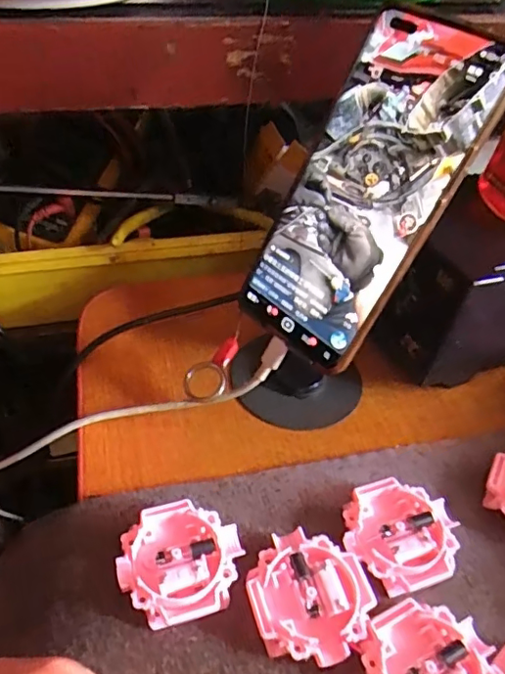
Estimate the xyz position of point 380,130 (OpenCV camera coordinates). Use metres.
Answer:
(0.060, -0.098, 0.266)

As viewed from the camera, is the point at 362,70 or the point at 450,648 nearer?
the point at 450,648

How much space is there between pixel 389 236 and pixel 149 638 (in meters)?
0.21

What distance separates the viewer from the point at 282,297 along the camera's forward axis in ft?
0.99

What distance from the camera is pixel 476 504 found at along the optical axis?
11.82 inches

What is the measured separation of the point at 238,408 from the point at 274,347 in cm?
5.0

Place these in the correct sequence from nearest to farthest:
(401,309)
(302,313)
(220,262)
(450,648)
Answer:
(450,648)
(302,313)
(401,309)
(220,262)

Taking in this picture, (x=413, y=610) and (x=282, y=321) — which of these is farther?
(x=282, y=321)

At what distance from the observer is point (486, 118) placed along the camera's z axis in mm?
240

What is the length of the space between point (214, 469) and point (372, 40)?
22.9cm

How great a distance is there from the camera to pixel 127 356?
1.175 feet

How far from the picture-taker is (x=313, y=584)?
0.25 m

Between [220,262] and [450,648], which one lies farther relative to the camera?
[220,262]

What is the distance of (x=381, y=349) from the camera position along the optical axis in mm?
354

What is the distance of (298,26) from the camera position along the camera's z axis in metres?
0.33

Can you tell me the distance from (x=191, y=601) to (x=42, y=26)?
0.30 m

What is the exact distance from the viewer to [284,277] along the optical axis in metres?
0.30

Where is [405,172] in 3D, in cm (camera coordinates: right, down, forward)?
(7.1, -7.6, 26.0)

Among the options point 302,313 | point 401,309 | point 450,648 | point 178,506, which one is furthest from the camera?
point 401,309

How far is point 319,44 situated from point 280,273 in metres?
0.16

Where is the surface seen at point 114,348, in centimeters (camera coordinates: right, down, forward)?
(-9.0, 0.8, 35.6)

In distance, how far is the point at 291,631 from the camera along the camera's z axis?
0.23 meters

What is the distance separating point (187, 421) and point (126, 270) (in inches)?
6.33
